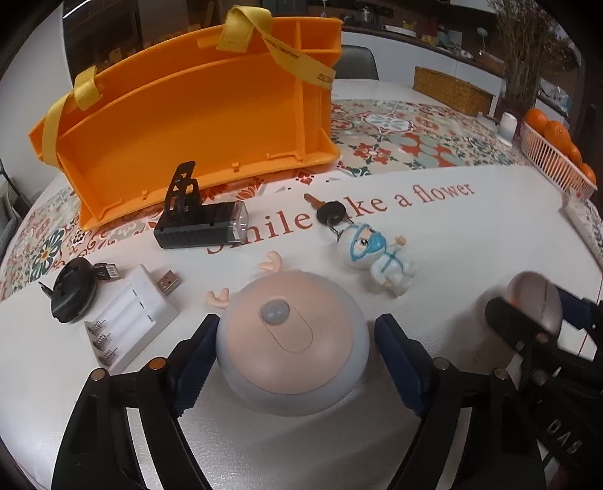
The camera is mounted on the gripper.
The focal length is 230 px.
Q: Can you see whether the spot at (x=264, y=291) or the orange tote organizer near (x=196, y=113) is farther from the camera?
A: The orange tote organizer near (x=196, y=113)
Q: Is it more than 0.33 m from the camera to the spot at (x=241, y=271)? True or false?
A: False
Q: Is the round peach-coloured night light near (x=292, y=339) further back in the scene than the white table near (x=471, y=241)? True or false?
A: False
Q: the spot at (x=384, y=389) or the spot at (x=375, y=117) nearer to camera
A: The spot at (x=384, y=389)
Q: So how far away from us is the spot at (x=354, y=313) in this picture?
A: 0.099 m
